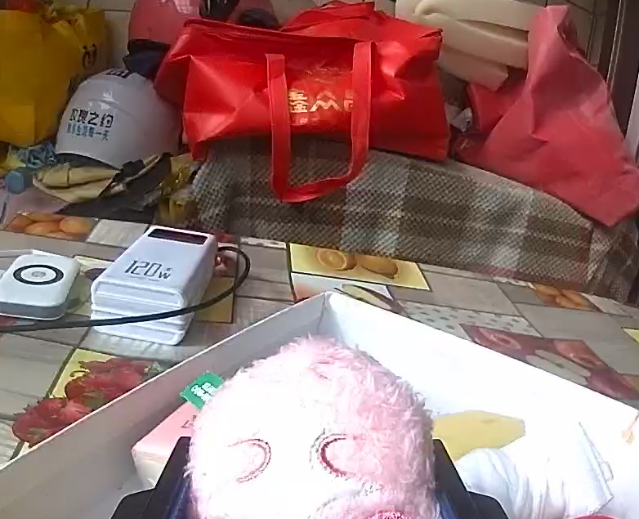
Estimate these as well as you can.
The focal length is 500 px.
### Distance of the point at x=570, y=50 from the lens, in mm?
674 mm

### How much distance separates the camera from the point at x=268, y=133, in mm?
651 mm

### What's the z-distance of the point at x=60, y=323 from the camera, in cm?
31.2 cm

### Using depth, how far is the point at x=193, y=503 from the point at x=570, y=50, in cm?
81.5 cm

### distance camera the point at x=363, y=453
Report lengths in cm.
9.3 cm

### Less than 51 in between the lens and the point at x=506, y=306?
Yes

